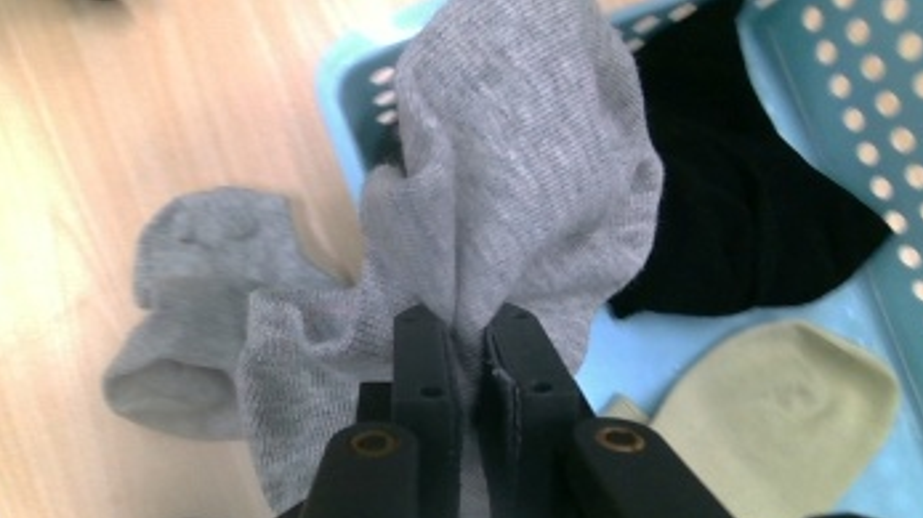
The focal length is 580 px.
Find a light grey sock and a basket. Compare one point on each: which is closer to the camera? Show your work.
Light grey sock: pixel (219, 251), depth ≈ 25.0 cm
Basket: pixel (857, 59), depth ≈ 22.6 cm
Depths: 22.6 < 25.0
Answer: basket
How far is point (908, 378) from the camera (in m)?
0.246
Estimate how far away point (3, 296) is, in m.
0.257
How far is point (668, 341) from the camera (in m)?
0.247
